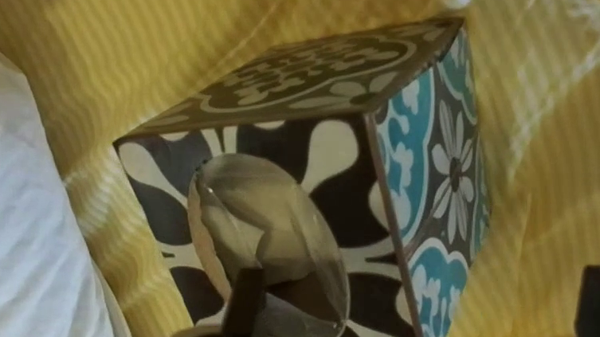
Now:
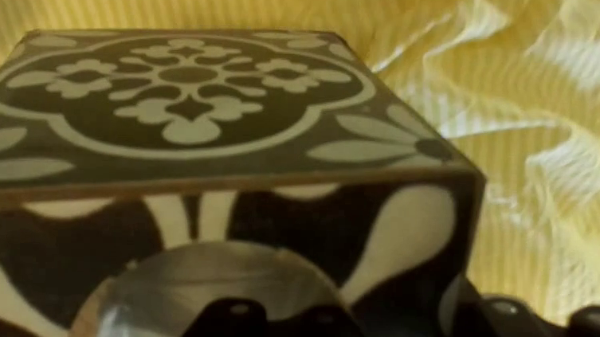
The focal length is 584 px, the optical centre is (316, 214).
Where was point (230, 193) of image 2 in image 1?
moved
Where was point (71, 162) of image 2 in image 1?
moved
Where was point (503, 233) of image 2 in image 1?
out of view
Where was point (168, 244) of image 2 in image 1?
moved
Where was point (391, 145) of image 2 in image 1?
moved
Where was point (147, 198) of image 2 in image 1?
moved
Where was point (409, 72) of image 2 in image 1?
out of view
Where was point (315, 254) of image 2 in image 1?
moved
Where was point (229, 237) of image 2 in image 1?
moved
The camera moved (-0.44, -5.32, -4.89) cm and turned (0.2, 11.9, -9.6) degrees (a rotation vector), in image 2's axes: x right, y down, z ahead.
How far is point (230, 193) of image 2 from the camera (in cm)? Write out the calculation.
In image 1: it moved, so can't triangulate
Estimated depth ≈ 11.2 cm
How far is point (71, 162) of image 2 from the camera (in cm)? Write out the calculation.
In image 1: it moved, so can't triangulate
Estimated depth ≈ 11.7 cm
